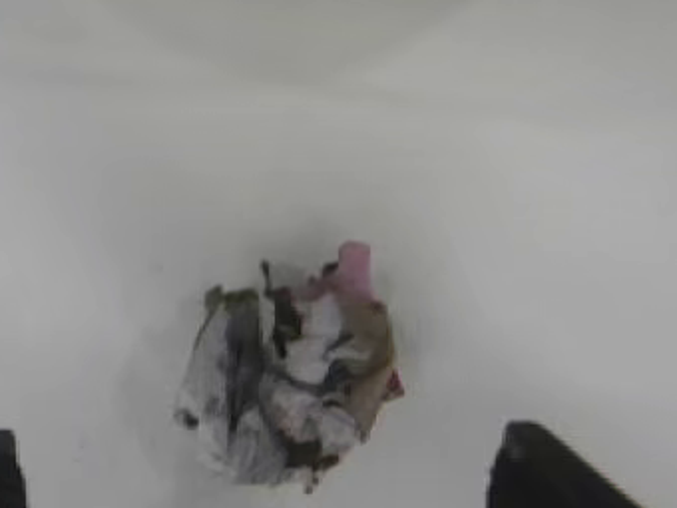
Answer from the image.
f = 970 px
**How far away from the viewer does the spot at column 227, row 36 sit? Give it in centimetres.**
18.0cm.

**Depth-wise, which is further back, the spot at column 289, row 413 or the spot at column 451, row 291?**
The spot at column 451, row 291.

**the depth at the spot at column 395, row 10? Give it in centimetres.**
18.4cm.

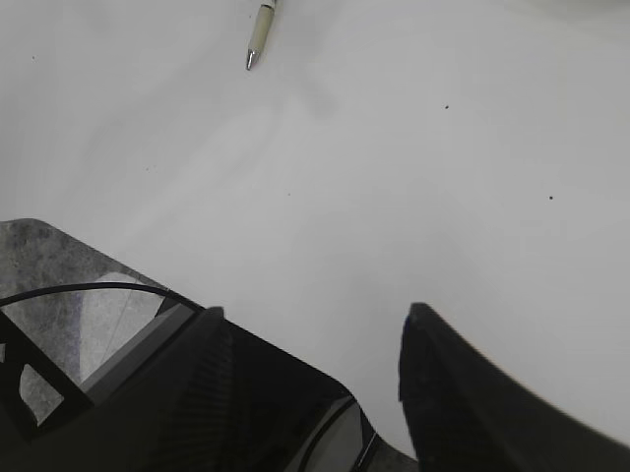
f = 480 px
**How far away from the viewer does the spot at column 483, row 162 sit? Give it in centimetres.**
37.5cm.

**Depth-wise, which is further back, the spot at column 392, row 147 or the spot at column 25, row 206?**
The spot at column 25, row 206.

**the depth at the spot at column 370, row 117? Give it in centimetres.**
39.5cm.

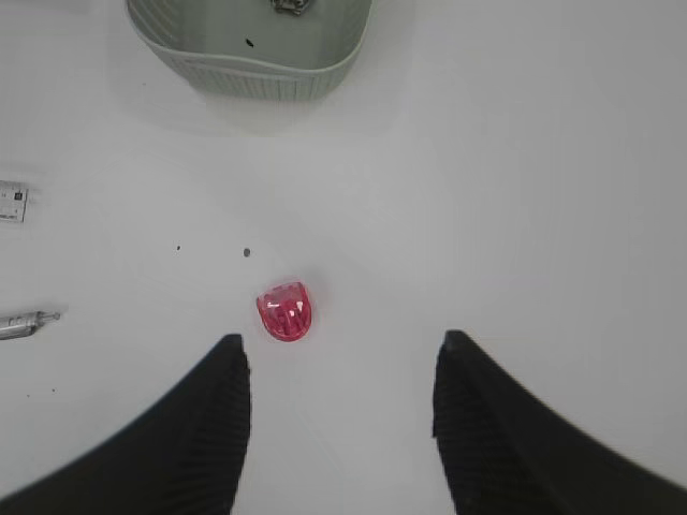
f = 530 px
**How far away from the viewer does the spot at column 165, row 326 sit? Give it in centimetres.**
38.8cm.

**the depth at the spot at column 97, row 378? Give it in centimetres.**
38.0cm.

